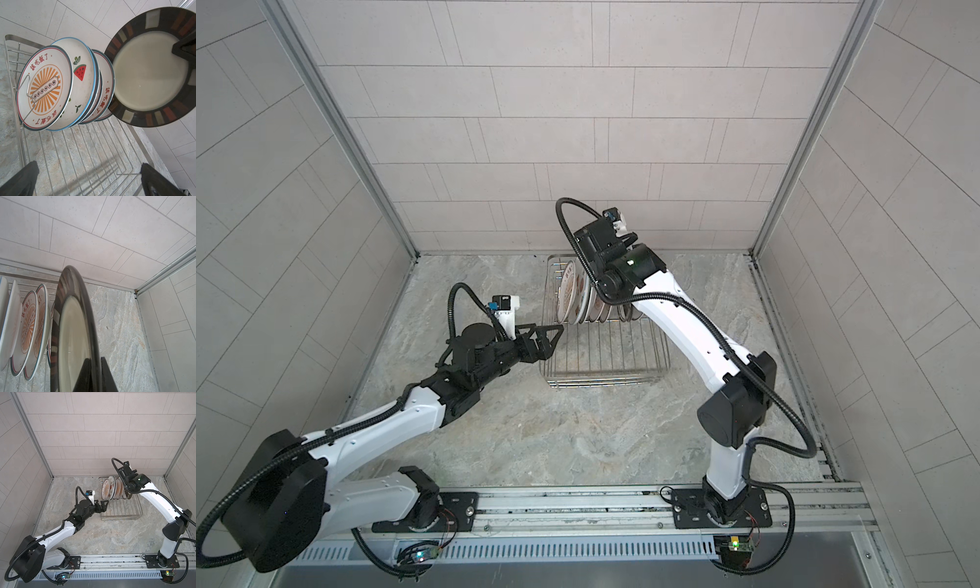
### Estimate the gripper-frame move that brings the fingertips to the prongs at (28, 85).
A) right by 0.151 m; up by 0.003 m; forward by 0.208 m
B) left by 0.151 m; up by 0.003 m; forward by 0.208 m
B) left by 0.151 m; up by 0.003 m; forward by 0.208 m

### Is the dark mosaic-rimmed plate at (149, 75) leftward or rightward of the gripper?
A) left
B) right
B) right

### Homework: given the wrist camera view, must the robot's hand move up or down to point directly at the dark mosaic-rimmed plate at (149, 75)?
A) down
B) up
B) up

